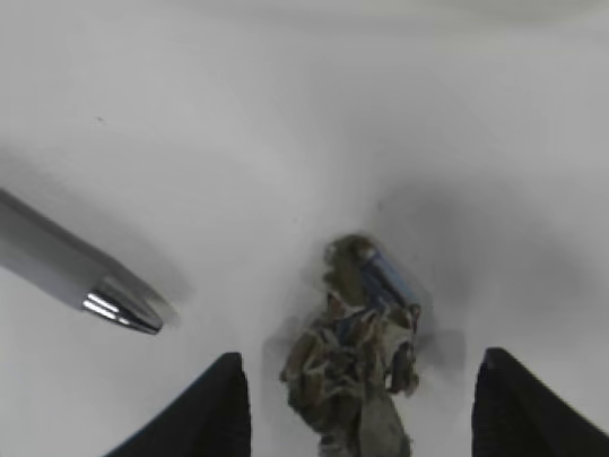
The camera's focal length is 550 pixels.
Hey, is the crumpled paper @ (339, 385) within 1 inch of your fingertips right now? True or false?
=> True
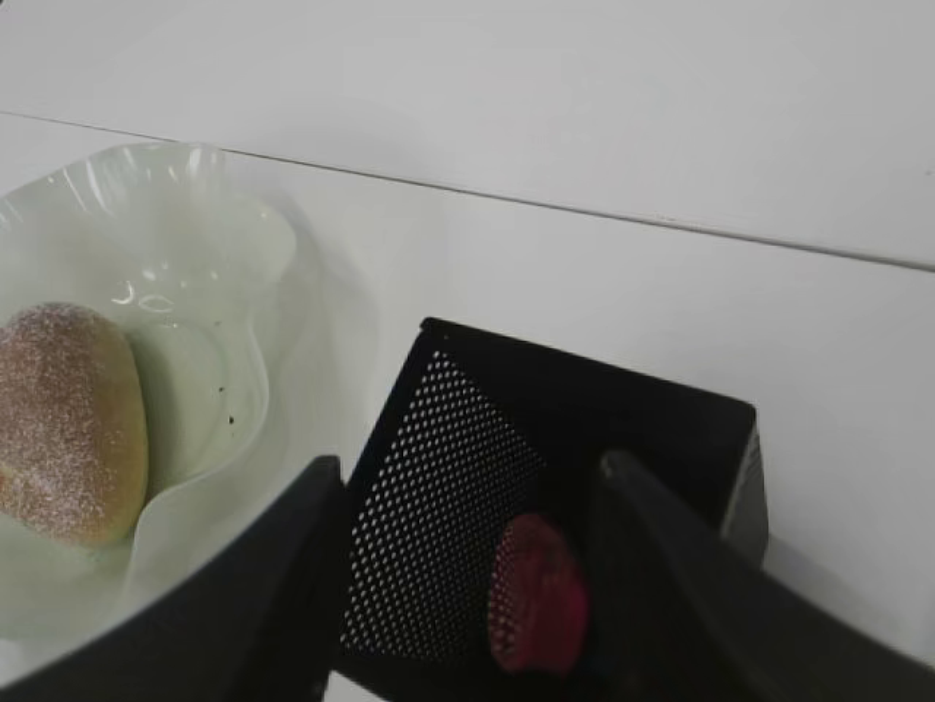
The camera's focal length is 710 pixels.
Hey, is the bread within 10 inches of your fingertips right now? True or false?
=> True
